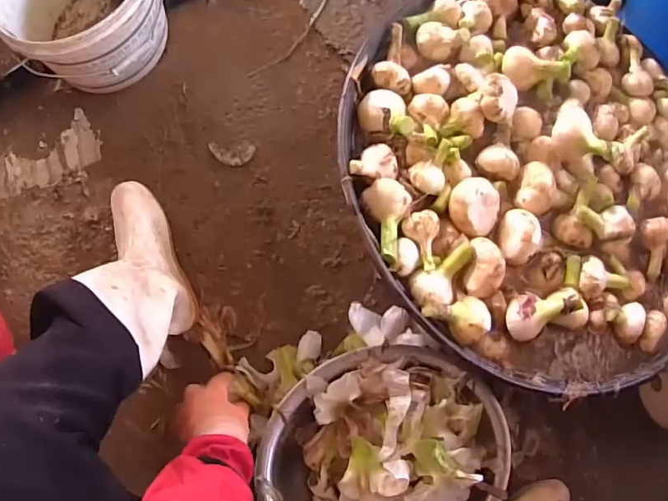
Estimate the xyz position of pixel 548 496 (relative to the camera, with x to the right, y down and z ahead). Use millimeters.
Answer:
(334, 381, 666)

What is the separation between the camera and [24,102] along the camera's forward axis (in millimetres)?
799

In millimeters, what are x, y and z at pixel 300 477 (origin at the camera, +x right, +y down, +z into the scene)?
(-37, 317, 660)

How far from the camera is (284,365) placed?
68.0 cm

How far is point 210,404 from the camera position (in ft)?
1.893

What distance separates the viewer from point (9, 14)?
0.611 meters

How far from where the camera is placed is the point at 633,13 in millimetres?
832

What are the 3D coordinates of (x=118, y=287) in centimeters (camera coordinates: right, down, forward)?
(-25.1, 4.9, 56.4)

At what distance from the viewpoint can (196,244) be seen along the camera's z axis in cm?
74.8

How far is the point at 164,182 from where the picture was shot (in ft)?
2.530

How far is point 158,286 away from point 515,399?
0.561 m

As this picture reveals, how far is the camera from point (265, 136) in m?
0.801

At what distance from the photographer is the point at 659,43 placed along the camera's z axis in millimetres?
760
